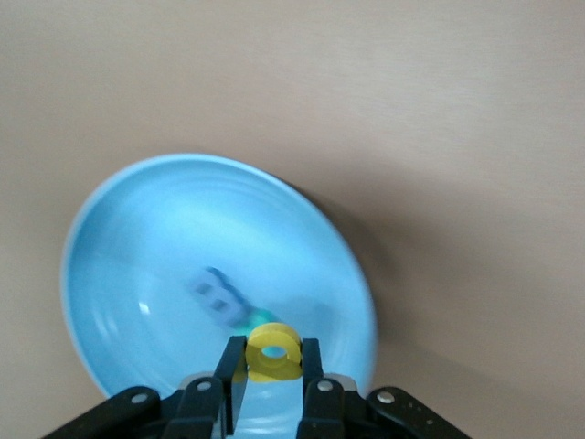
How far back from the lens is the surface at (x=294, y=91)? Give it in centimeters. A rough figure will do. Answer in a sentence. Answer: It's roughly 19 cm from the lens.
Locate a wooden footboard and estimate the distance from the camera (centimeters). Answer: There isn't a wooden footboard in this view.
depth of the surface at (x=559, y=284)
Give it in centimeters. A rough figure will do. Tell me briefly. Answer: Roughly 18 cm.
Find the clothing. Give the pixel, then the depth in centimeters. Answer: No clothing in view, so I can't say.
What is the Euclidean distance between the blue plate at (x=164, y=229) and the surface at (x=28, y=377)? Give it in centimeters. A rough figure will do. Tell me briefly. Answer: approx 20 cm
